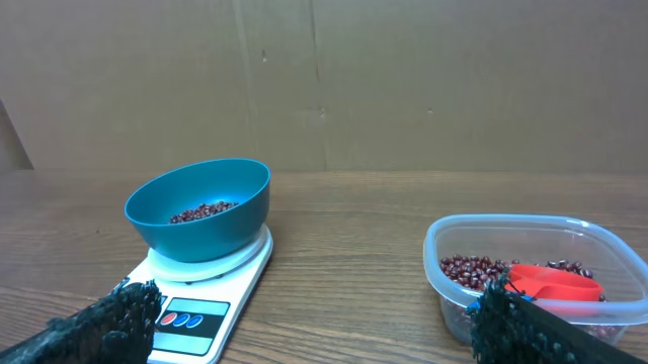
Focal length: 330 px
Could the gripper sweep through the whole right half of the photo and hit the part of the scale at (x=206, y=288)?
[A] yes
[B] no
[B]
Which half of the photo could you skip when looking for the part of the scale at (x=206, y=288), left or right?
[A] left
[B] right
[B]
